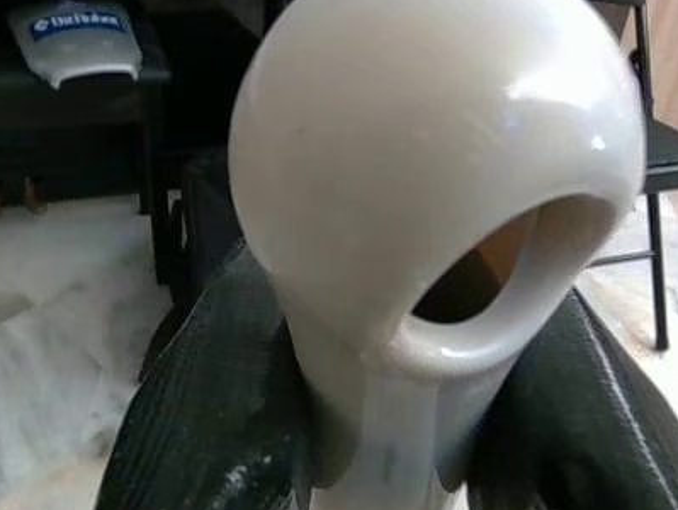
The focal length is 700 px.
the camera and the spot at pixel (420, 143) less than 90 mm apart?
1: No 2: Yes
2
Estimate how far from the lens the spot at pixel (245, 97) is.
1: 68 mm 2: 100 mm
1
The spot at pixel (257, 354) and the spot at pixel (163, 237): which is further from the camera?
1: the spot at pixel (257, 354) 2: the spot at pixel (163, 237)
2
What's the camera's distance to the spot at pixel (29, 451)?
1: 634 mm 2: 1000 mm 3: 402 mm
2
Looking at this photo, what's the depth of the spot at pixel (486, 417)?
1: 74 mm 2: 34 mm
1
the camera and the spot at pixel (464, 481) more than 50 mm apart?
1: No 2: Yes
2
How long would a straight line from the spot at pixel (257, 354) to the spot at pixel (464, 481) be?
1: 18 mm 2: 6 mm 3: 33 mm 4: 10 mm
3
